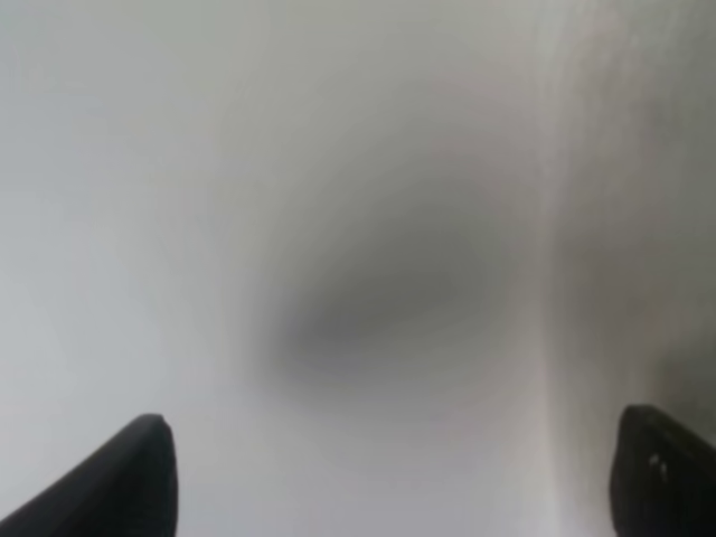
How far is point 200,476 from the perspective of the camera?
0.15 m

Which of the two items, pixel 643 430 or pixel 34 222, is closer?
pixel 643 430

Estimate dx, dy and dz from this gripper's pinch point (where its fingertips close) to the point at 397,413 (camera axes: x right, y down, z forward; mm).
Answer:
(4, -1, 18)

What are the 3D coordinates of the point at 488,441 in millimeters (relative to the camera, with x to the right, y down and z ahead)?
(26, 36, 143)

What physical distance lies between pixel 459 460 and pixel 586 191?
0.203 ft

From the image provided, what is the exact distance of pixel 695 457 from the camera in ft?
0.32

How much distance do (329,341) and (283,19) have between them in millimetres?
61

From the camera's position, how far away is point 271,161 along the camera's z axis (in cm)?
12.6

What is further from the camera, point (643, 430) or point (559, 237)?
point (559, 237)

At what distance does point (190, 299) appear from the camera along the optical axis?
5.30 inches

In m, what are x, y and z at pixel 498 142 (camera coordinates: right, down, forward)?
(0.025, -0.024, 0.125)

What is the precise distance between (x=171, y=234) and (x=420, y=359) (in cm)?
5.5

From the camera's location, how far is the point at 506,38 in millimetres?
120

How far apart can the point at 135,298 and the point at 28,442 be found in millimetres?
41

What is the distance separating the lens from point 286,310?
13.5 centimetres

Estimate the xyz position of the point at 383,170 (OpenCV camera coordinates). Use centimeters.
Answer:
(0.4, -1.9, 12.7)

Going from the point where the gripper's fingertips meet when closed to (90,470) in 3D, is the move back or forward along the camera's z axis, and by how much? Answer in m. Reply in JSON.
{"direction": "back", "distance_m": 0.025}

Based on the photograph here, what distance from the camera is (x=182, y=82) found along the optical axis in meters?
0.12

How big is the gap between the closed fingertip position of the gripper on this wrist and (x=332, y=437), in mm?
23

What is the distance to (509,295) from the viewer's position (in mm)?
134

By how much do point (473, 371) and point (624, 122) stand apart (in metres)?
0.06

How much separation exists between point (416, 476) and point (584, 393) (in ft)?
0.13

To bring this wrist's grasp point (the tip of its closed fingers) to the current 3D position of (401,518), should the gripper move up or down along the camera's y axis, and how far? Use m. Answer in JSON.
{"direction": "down", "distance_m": 0.023}

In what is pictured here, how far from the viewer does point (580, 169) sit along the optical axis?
0.407 feet
